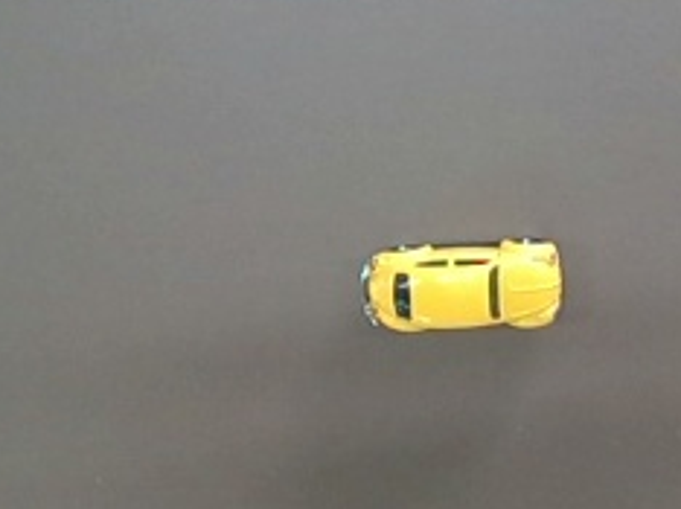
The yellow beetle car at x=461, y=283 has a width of four centimetres.
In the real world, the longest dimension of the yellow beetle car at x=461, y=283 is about eleven centimetres.
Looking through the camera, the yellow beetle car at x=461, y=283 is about sixty centimetres away.
